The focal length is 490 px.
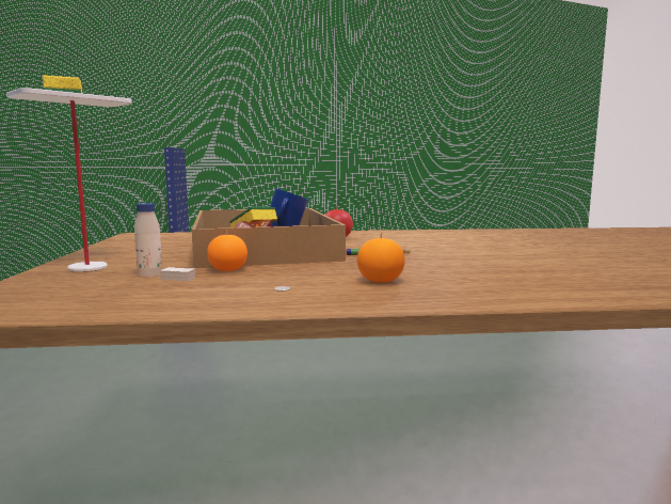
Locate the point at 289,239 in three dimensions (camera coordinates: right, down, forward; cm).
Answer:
(-9.1, -2.4, 96.5)

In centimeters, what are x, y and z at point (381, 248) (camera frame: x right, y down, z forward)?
(7.4, -0.6, 78.3)

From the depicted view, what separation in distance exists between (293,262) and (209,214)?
0.432 metres

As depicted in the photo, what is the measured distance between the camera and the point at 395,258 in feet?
2.567

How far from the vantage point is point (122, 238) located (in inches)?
51.36

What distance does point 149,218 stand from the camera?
0.852 metres

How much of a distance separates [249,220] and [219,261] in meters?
0.252

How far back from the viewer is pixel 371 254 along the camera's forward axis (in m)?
0.783

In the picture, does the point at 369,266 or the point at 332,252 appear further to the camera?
the point at 332,252

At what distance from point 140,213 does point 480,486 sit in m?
1.110

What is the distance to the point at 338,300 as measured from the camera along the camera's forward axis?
2.330 ft

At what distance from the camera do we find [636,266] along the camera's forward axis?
0.947 m

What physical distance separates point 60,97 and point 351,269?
1.931 ft

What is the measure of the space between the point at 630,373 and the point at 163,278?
1.978 meters

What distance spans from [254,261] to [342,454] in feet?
2.594

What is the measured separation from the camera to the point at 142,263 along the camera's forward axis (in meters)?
0.858

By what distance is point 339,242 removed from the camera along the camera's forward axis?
3.246 feet

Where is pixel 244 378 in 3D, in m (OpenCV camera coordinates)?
(-0.368, 0.512, 1.970)

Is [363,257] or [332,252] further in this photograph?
[332,252]

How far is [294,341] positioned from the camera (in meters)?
2.385
